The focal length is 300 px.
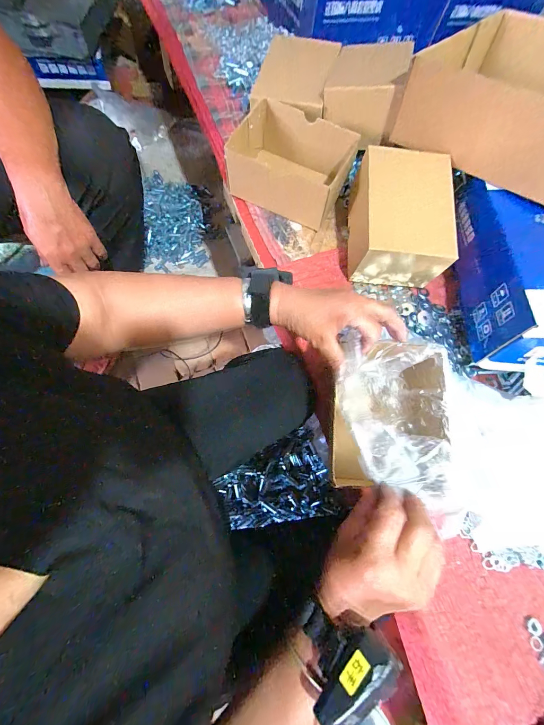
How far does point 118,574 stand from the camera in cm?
19.3

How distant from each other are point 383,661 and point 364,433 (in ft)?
0.558

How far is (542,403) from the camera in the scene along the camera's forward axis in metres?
0.390

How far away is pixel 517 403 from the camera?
0.403m

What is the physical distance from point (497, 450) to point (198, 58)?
101.3 cm

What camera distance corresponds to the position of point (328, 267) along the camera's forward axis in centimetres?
50.4

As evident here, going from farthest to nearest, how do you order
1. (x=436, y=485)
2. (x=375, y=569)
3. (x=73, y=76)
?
(x=73, y=76)
(x=436, y=485)
(x=375, y=569)

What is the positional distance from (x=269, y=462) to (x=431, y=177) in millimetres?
642

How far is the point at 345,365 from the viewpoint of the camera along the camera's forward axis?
12.94 inches

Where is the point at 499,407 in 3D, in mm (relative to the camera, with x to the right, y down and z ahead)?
(316, 63, 411)

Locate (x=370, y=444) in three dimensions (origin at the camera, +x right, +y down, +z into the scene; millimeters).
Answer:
(102, 85, 306)

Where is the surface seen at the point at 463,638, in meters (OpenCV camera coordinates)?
(0.227, 0.328, 0.352)

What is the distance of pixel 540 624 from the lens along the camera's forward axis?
1.195 feet

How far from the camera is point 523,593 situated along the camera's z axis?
0.377 meters

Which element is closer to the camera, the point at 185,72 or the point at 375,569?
the point at 375,569

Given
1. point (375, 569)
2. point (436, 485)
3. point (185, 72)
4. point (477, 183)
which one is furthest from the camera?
point (185, 72)

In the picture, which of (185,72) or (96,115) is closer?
(96,115)

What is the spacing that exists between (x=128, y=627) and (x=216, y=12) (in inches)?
47.90

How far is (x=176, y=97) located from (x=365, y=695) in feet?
5.567

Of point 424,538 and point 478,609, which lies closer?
point 424,538

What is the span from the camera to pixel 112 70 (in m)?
1.190

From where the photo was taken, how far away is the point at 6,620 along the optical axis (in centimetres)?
14.8

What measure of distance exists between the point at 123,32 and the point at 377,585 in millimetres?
1758
